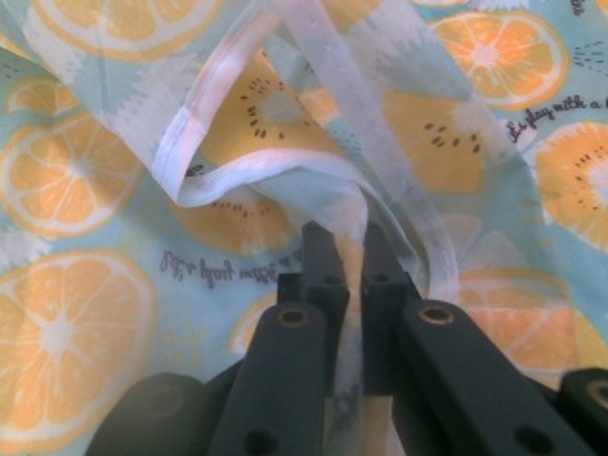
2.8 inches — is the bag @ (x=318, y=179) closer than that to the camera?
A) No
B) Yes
A) No
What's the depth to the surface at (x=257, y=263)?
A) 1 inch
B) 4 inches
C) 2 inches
B) 4 inches
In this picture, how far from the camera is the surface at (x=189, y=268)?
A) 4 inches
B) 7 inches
A) 4 inches
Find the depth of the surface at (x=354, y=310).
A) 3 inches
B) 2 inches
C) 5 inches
A) 3 inches
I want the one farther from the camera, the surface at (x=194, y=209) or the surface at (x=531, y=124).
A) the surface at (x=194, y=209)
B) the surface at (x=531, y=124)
B) the surface at (x=531, y=124)
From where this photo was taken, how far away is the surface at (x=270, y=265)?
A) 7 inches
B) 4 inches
B) 4 inches
